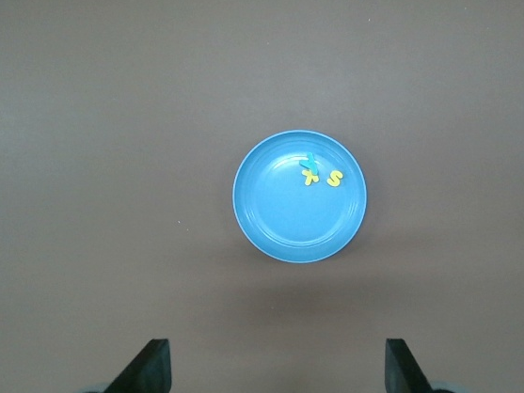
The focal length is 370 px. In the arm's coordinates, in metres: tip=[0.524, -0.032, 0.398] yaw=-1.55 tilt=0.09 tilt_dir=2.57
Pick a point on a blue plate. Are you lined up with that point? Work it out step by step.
Blue plate: pixel (279, 213)
Going straight down, the gripper lands at: (309, 206)
Gap right in the image ~ -0.045 m
Gap up in the image ~ -0.010 m
Image right, in the arm's axes = (cos(yaw), sin(yaw)) = (cos(-1.55), sin(-1.55)) = (0.021, -1.000)
Image up, in the arm's axes = (-sin(yaw), cos(yaw)) = (1.000, 0.021)
Move = gap right * image right + gap up * image up = -0.045 * (0.021, -1.000) + (-0.010) * (1.000, 0.021) = (-0.011, 0.045) m
Goal = tip + move = (0.524, -0.032) + (-0.011, 0.045) = (0.513, 0.013) m
Distance to move = sqrt((-0.011)**2 + 0.045**2) = 0.046 m
Lined up (within 0.02 m)? 0.046 >= 0.02, so no
